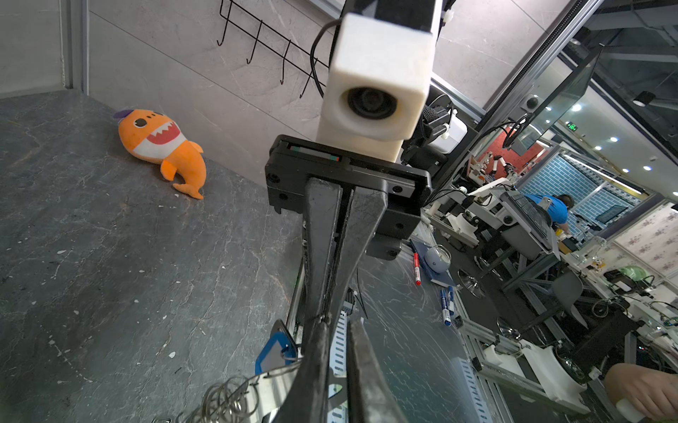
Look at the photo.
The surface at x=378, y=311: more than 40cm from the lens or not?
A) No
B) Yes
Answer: B)
